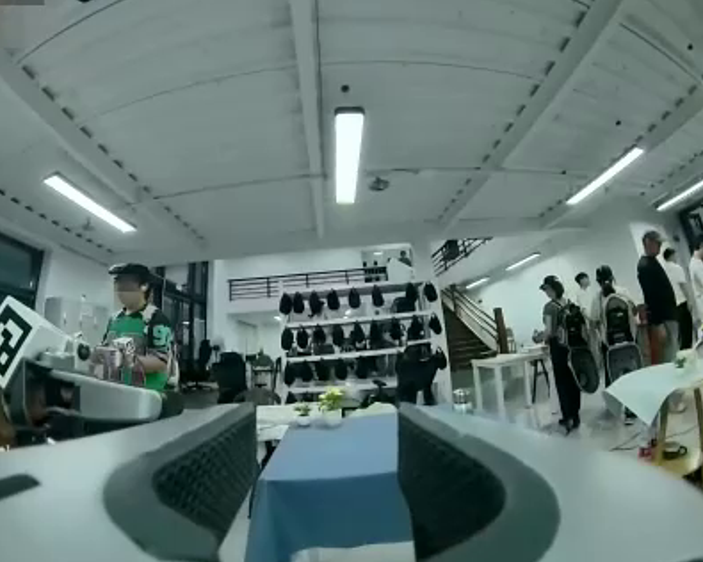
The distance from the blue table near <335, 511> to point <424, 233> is 4.03 m.
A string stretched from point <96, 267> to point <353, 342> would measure 4.41 m.
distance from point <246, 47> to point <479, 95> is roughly 1.81 m
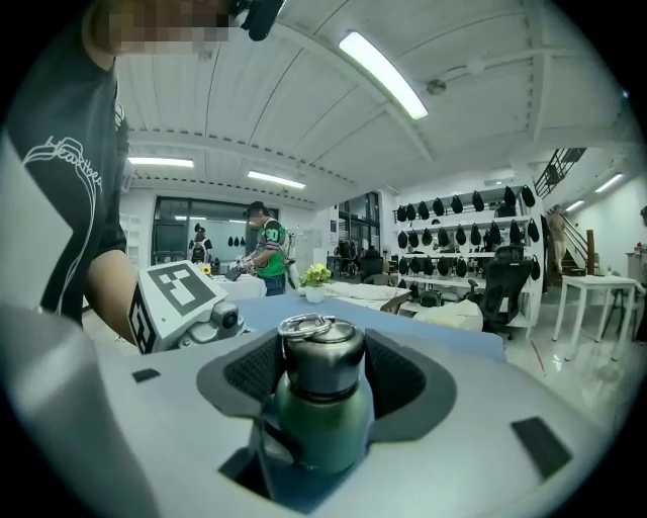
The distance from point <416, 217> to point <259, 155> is 2.84 m.
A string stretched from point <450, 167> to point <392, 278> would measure 2.37 m.
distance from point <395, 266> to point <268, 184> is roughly 6.22 m
